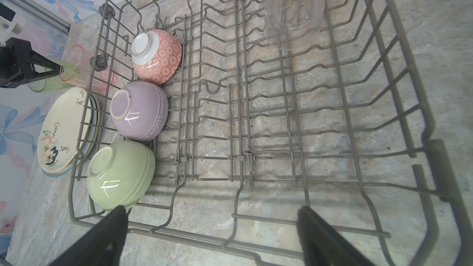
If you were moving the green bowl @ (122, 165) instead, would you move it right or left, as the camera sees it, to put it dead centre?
Right.
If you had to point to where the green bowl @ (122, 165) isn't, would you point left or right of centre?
Right.
